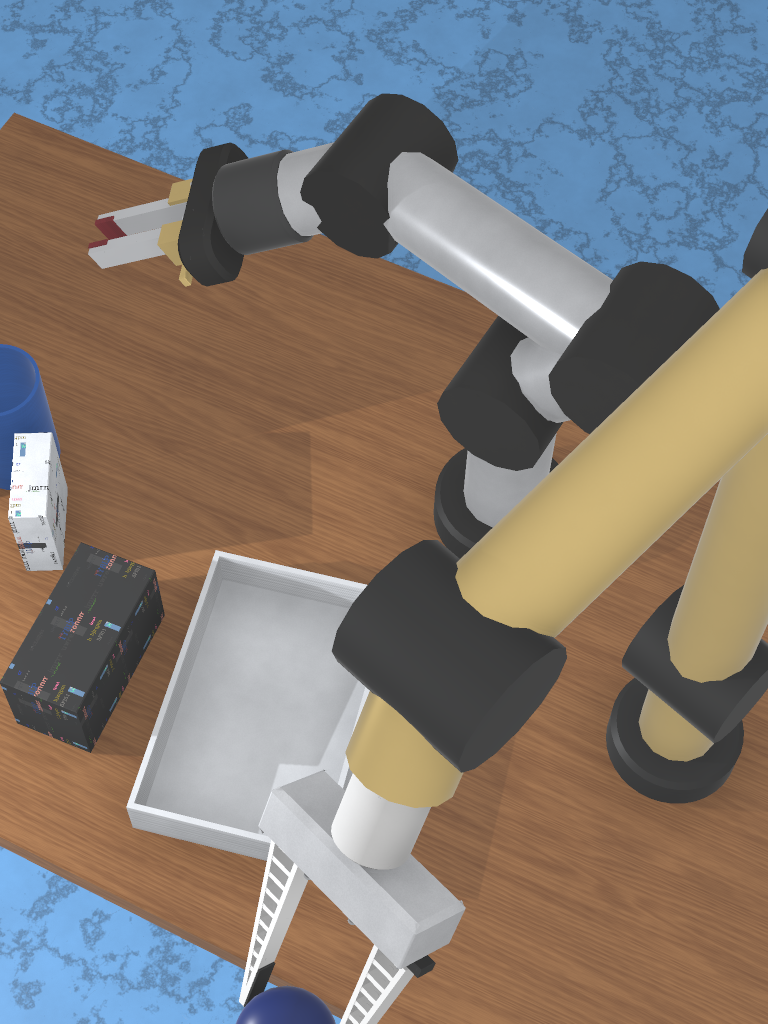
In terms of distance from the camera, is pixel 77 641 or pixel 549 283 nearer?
pixel 549 283

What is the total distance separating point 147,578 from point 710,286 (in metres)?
1.284

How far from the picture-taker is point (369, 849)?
2.738ft

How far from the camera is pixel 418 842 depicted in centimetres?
124.5

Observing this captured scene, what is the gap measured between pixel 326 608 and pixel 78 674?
209 mm

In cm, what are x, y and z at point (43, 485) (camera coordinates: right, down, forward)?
(-25.6, -2.0, 129.7)

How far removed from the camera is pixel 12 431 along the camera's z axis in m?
1.322

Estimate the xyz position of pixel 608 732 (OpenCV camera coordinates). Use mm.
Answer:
(166, 163, 1271)

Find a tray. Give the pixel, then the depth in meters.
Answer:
[249, 705], 1.295 meters

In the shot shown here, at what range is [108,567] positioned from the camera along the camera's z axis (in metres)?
1.272

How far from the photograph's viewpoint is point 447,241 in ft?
3.922

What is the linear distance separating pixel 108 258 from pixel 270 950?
0.654 meters

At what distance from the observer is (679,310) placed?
109.6cm

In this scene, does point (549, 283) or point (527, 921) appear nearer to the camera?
point (549, 283)

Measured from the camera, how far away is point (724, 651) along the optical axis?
3.568ft

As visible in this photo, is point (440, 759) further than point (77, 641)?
No

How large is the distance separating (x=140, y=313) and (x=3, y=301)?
120 mm

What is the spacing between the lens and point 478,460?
127.8cm
